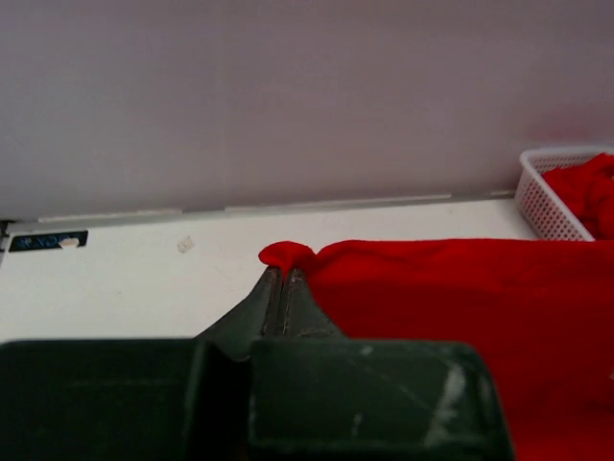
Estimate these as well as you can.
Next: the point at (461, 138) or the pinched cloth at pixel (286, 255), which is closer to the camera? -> pinched cloth at pixel (286, 255)
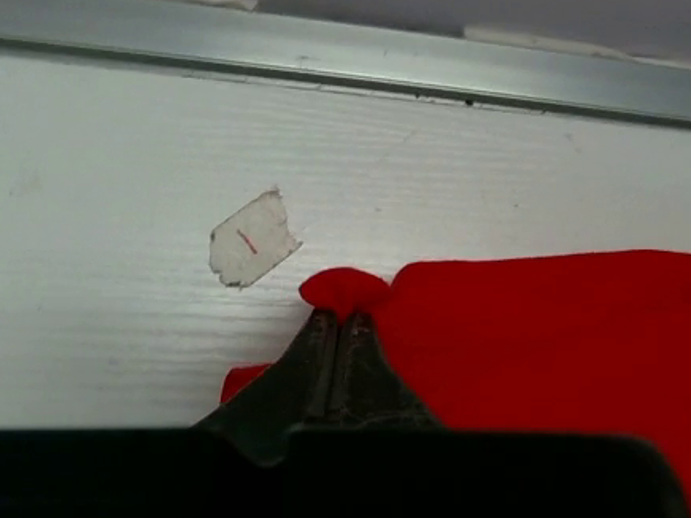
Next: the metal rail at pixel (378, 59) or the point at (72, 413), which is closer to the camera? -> point at (72, 413)
